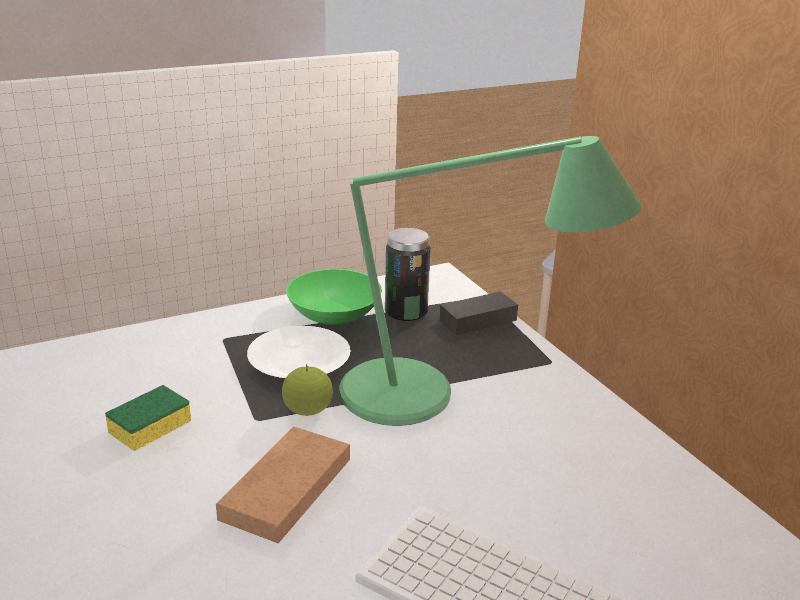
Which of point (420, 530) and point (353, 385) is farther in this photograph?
point (353, 385)

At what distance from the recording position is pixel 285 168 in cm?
167.5

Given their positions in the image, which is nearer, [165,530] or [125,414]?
[165,530]

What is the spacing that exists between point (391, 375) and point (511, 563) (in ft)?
1.175

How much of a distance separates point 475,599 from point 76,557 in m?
0.431

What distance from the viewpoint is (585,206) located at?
3.276 ft

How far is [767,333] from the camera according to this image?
1306 mm

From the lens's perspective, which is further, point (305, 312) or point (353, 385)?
point (305, 312)

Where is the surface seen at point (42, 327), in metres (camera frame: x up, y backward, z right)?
(-0.050, -1.591, -0.656)

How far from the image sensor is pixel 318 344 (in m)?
1.337

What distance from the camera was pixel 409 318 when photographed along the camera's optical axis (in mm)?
1415

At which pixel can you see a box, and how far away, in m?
[283, 484], 1.014 m

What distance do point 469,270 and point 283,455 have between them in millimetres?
2679

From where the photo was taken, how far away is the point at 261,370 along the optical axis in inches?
48.99

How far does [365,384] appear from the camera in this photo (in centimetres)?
122.0

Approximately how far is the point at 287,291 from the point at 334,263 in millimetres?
420

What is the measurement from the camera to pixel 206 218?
1645mm

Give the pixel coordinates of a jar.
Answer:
(407, 274)

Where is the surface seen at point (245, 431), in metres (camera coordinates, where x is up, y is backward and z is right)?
(-0.174, -1.147, -0.204)
